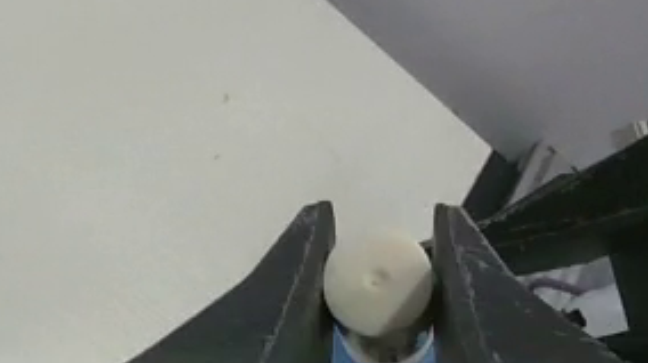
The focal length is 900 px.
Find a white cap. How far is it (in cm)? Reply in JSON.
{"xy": [379, 277], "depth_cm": 12.2}
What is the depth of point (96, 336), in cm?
54.5
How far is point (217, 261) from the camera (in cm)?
61.9
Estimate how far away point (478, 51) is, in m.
0.839
